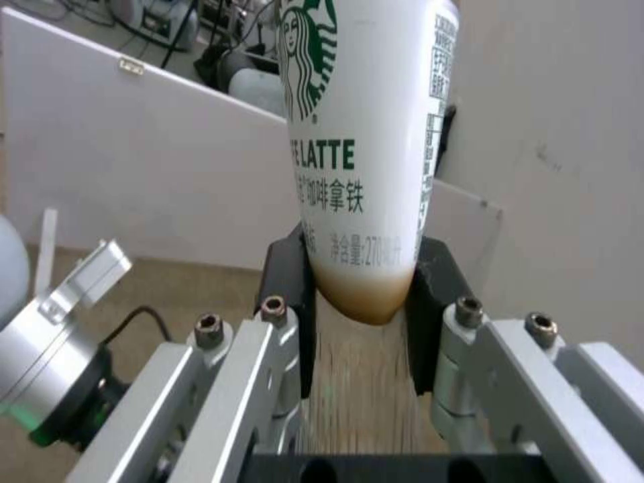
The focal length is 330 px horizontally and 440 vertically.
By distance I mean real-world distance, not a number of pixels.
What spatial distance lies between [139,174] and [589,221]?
5.204 feet

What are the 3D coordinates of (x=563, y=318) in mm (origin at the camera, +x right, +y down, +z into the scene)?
(985, 238, 1325)

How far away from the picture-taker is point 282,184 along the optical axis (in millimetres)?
983

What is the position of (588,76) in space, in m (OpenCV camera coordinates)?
(1.085, -0.505, 1.326)

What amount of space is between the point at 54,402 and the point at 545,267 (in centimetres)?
163.8

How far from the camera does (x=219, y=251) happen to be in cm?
99.3

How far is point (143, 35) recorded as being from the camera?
2.272 m

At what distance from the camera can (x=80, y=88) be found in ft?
2.229

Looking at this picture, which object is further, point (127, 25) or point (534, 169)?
point (127, 25)

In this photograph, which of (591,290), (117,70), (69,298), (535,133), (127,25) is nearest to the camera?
(69,298)

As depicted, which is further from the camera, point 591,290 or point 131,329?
point 591,290

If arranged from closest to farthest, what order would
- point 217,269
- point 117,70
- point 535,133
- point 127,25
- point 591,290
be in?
point 117,70 < point 217,269 < point 591,290 < point 535,133 < point 127,25

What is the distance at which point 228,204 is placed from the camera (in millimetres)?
938

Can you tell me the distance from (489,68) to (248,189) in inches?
56.04

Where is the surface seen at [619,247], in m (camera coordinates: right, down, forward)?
(1.100, 0.020, 1.204)

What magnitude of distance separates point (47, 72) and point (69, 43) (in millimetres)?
66

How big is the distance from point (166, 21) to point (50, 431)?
2.615 m

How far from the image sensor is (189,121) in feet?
2.614

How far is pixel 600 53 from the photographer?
1.304 m

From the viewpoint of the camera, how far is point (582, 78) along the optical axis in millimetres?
1346

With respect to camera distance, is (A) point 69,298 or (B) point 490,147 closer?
(A) point 69,298

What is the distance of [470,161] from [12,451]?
185.7cm

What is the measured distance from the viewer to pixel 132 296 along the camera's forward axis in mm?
825
